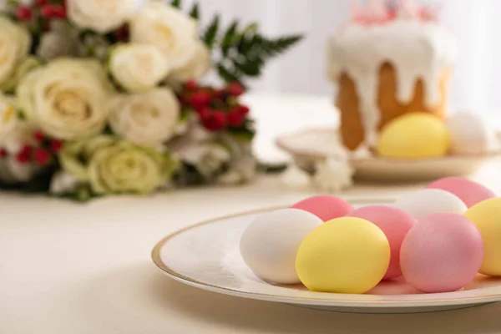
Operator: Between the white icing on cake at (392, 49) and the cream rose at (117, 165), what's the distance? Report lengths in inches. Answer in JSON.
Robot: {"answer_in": 10.7}
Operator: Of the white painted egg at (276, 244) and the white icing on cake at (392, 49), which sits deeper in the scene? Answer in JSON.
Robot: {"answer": "white icing on cake"}
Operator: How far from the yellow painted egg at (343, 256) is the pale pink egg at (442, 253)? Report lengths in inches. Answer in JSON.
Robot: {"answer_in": 2.0}
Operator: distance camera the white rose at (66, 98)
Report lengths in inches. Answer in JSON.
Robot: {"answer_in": 40.1}
